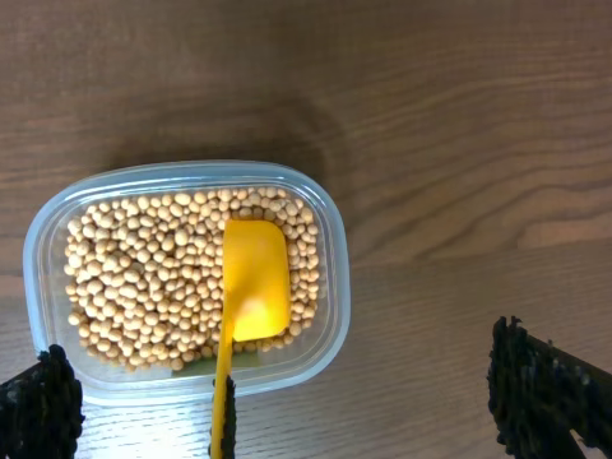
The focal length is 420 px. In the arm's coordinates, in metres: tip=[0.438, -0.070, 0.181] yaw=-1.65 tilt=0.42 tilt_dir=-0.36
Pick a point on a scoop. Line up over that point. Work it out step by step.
Scoop: at (254, 255)
Spot straight below the gripper: (241, 292)
Error right in the picture ≈ 0.007 m
Error up in the picture ≈ 0.018 m
Picture right, in the arm's axes = (cos(yaw), sin(yaw)) = (cos(-1.65), sin(-1.65)) = (-0.079, -0.997)
Picture up, in the arm's axes = (-sin(yaw), cos(yaw)) = (0.997, -0.079)
Move = error right * picture right + error up * picture up = 0.007 * (-0.079, -0.997) + 0.018 * (0.997, -0.079) = (0.017, -0.008) m
Goal = tip + move = (0.438, -0.070) + (0.017, -0.008) = (0.455, -0.078) m
Distance to move = sqrt(0.017^2 + (-0.008)^2) = 0.019 m
Lined up before moving (within 0.02 m)? 0.019 < 0.02, so yes
